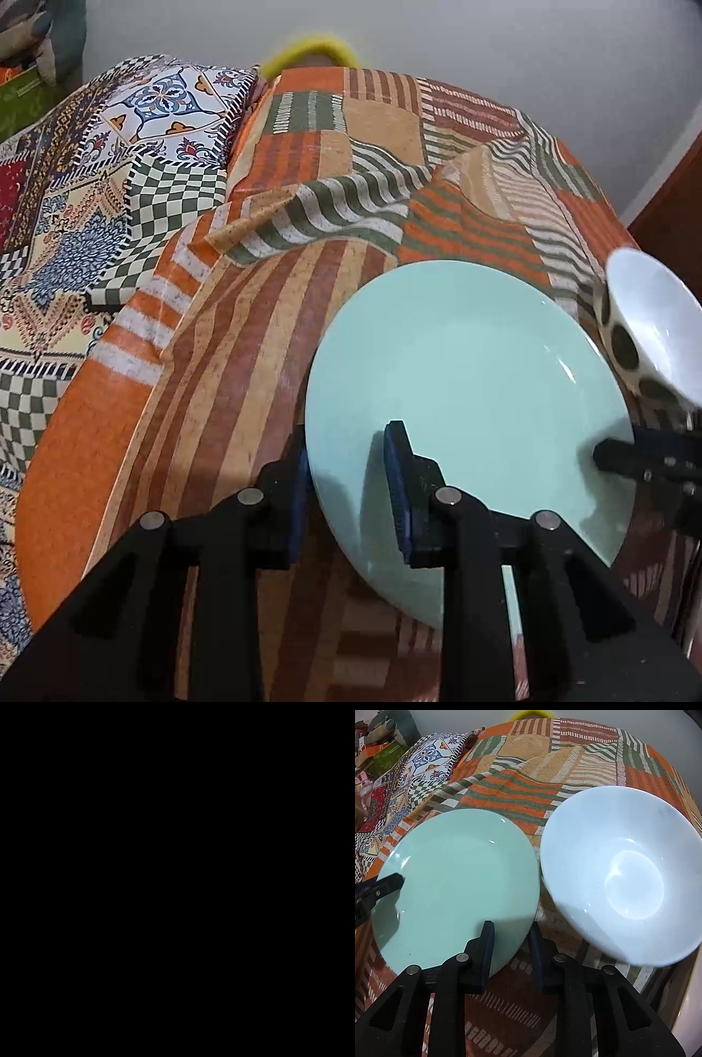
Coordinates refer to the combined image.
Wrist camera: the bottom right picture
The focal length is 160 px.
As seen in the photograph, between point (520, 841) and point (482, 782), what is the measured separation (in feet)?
0.436

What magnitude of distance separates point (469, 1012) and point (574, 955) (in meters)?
0.092

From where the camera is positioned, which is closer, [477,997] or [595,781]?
[477,997]

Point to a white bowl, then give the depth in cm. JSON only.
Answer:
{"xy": [628, 873], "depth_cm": 12.6}

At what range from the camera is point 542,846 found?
0.338 feet

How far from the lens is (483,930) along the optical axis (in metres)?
0.100

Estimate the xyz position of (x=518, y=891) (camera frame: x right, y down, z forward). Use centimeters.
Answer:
(-0.8, 0.6, 12.8)

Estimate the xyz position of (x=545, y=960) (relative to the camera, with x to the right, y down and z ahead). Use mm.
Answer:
(9, 38, 76)

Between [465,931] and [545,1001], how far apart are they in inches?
3.21

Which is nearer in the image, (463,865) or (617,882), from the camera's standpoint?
(617,882)

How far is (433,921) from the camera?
4.99 inches

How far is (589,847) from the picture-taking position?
126mm

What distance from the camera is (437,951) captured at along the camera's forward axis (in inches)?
4.44

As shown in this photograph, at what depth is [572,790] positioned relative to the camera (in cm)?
18.7

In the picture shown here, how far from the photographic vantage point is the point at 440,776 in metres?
0.330

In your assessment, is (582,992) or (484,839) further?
(484,839)

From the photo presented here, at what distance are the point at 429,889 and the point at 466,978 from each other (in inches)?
4.38

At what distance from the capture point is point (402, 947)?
0.113m
